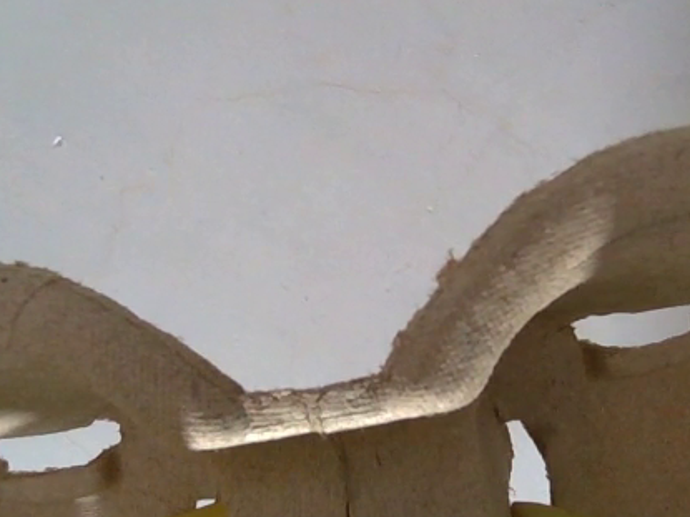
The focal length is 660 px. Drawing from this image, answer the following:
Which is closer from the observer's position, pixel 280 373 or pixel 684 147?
pixel 684 147

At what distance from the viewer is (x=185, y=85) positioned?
0.295 meters

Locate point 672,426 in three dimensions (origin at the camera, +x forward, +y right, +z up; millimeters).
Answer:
(97, 51, -26)

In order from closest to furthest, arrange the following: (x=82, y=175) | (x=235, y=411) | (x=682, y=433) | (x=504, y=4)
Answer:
(x=235, y=411) < (x=682, y=433) < (x=504, y=4) < (x=82, y=175)

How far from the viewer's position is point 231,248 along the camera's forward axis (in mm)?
285

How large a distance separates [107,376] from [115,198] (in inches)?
9.94

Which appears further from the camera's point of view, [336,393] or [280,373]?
[280,373]

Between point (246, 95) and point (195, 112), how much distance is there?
0.025m

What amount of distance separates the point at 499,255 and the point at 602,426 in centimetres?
4.9

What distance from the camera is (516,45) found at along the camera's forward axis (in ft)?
0.858

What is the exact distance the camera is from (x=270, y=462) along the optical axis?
0.069m

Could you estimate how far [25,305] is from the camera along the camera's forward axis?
0.064 m

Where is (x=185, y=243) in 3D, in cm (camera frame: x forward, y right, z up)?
(29.0, -6.9, 0.6)

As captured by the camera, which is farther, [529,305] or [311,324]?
[311,324]

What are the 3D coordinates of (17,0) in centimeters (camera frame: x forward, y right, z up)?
(31.8, -15.2, 12.0)

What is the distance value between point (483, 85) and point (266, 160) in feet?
0.311

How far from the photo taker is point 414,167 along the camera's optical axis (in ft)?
0.880

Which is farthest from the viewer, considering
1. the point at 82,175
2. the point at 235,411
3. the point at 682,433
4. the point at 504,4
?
the point at 82,175

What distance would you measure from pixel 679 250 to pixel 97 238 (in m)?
0.272

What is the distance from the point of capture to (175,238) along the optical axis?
0.291 metres

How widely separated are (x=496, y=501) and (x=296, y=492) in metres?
0.022

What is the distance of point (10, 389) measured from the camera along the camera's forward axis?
79mm

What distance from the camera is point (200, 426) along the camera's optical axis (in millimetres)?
62
